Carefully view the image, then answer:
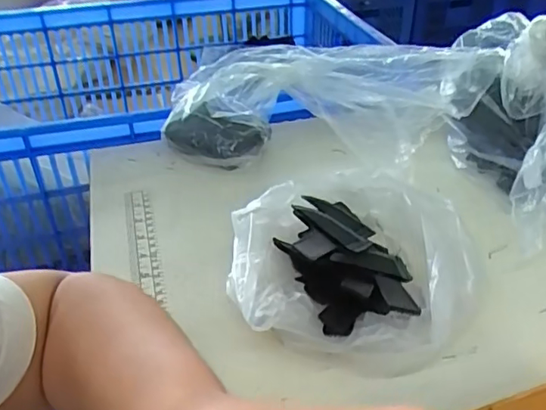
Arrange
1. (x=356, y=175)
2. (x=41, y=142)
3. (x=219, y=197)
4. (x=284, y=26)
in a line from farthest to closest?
(x=284, y=26), (x=41, y=142), (x=219, y=197), (x=356, y=175)

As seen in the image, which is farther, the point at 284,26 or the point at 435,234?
the point at 284,26

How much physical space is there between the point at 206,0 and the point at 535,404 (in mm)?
865

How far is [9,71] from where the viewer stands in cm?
94.2

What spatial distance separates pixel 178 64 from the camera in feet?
3.317

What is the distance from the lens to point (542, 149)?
1.522 ft

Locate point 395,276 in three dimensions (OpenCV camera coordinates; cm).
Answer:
(8.9, 5.2, 39.7)

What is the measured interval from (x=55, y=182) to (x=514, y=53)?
0.514 meters

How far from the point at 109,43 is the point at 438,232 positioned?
745 mm

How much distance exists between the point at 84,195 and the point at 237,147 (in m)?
0.229

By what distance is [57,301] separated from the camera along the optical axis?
30.4 centimetres

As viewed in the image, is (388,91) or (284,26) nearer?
(388,91)

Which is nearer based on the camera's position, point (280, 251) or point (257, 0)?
point (280, 251)

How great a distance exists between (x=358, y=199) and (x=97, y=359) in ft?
0.904

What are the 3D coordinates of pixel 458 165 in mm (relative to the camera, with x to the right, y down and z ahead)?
(194, -42, 573)

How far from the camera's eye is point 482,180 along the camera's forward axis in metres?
0.557

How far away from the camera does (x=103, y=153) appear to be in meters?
0.605

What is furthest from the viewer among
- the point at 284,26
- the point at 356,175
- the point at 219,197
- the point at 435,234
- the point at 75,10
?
the point at 284,26

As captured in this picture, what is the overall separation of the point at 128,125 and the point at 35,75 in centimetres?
46.7

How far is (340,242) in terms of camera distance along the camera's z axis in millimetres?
406

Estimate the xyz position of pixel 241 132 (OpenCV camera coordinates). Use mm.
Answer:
(-31, -73, 548)

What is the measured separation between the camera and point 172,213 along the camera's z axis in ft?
1.711

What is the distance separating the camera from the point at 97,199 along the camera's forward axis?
1.755ft
